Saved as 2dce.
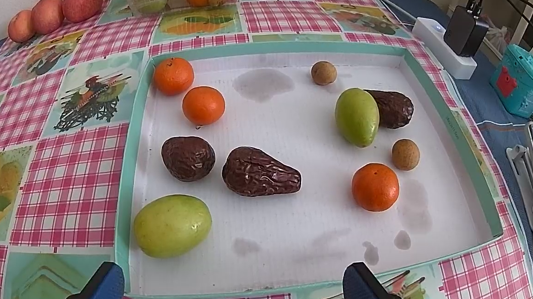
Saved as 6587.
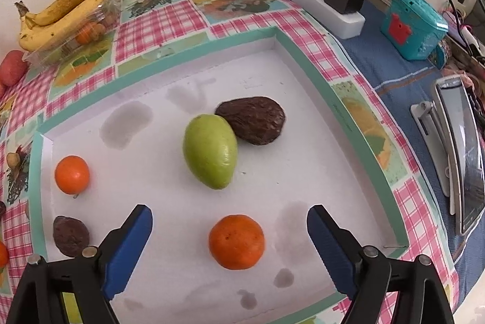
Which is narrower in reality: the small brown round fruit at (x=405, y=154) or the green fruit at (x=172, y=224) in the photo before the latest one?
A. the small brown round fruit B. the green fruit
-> A
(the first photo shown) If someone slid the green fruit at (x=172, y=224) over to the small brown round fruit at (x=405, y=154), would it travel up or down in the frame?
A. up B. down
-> A
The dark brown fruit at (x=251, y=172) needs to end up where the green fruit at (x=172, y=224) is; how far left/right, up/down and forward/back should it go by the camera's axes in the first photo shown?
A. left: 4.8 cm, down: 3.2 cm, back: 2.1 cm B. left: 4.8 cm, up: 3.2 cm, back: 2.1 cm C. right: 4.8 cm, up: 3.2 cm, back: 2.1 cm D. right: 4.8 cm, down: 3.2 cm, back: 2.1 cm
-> A
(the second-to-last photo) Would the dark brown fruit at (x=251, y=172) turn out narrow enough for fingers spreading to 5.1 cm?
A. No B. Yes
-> B
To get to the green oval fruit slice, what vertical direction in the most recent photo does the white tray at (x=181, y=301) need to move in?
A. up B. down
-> A
